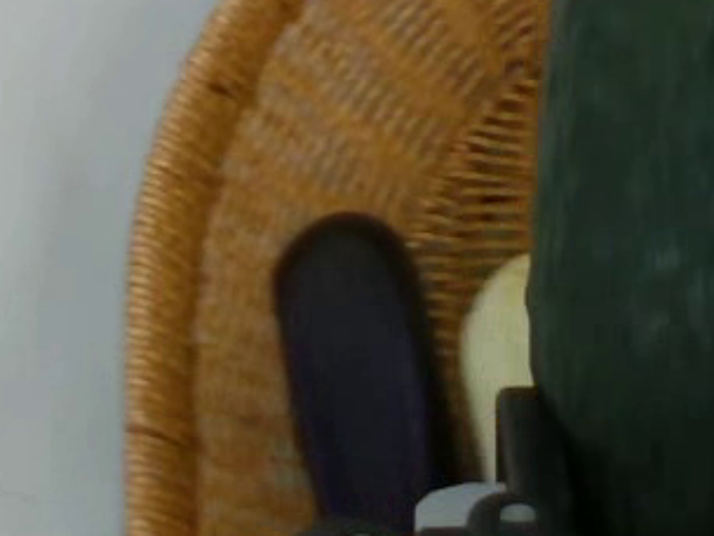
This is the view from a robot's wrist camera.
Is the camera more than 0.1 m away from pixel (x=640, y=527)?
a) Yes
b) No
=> a)
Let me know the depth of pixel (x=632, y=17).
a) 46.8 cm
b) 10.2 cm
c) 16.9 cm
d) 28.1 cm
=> c)
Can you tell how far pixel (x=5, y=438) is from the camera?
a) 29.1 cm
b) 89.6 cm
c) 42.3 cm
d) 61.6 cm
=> c)
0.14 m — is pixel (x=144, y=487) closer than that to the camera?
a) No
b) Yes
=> a)
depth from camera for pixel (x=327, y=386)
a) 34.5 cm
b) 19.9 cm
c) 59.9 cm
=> a)
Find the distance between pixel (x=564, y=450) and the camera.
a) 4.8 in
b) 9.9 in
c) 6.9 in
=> c)
